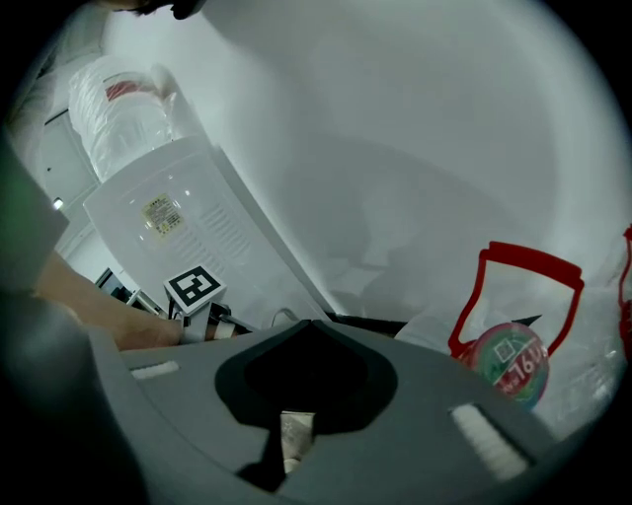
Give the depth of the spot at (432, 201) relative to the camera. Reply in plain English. The camera sees the spot at (432, 201) at a depth of 17.3 cm.
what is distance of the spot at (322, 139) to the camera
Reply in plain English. The distance from the camera to the spot at (322, 139) is 18.4 cm.
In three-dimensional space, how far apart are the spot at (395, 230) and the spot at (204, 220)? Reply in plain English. The actual distance between the spot at (395, 230) and the spot at (204, 220) is close to 35.1 cm.
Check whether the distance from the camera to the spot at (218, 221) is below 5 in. no
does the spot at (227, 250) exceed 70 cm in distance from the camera no
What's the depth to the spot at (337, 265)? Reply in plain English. The spot at (337, 265) has a depth from the camera of 35.9 cm.
